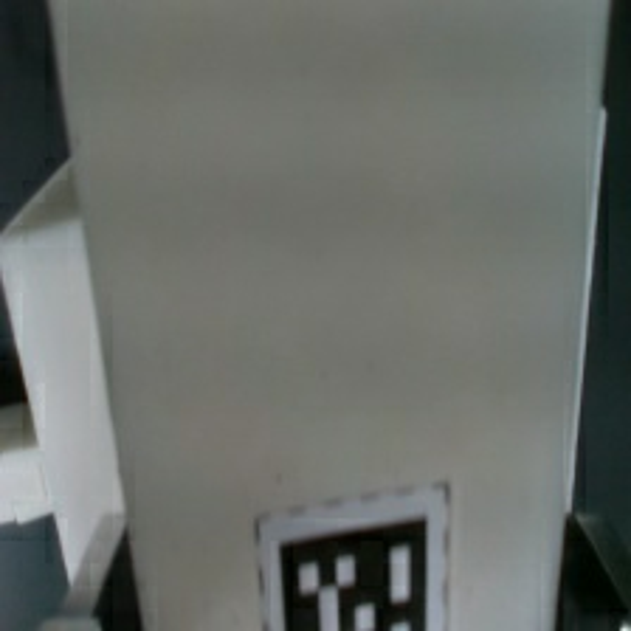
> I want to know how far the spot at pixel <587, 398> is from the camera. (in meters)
0.272 m
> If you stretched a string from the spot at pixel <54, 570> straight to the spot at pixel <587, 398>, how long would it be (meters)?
0.318 m
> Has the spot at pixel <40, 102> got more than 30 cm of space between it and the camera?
no
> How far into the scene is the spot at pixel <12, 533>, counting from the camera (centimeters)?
24.3 cm
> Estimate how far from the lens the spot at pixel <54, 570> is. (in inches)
10.0 in
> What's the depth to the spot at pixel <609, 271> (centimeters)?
25.7 cm
